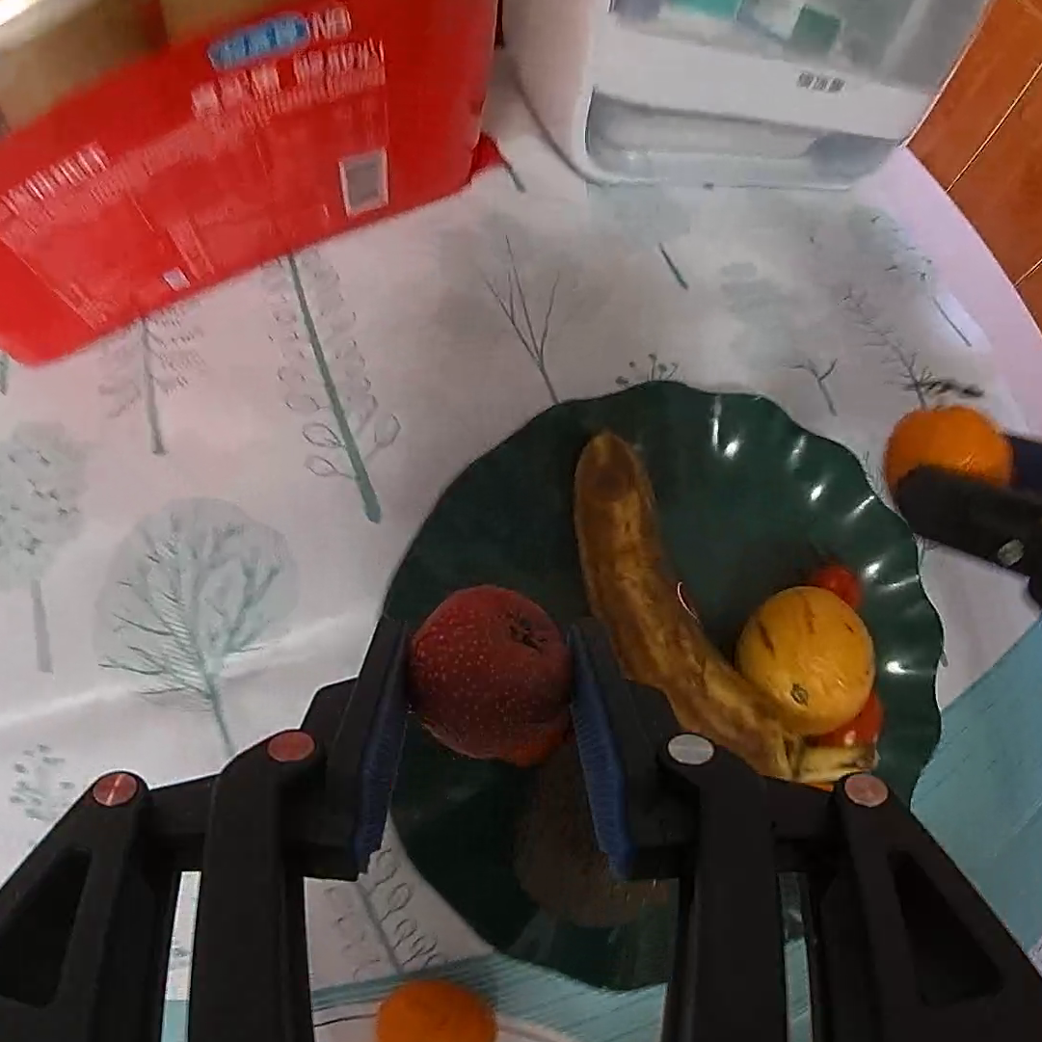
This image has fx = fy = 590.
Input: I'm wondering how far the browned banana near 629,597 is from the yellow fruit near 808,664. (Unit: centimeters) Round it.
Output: I get 7 cm.
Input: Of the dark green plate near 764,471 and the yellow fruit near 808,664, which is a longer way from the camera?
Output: The more distant is the dark green plate.
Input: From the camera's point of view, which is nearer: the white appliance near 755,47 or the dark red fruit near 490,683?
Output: The dark red fruit is closer to the camera.
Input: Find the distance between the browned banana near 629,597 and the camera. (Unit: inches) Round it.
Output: The browned banana near 629,597 sits about 8 in away.
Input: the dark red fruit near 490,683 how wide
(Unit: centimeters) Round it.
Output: Around 3 cm across.
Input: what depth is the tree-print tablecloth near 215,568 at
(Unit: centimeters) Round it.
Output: The camera is 23 cm from the tree-print tablecloth near 215,568.
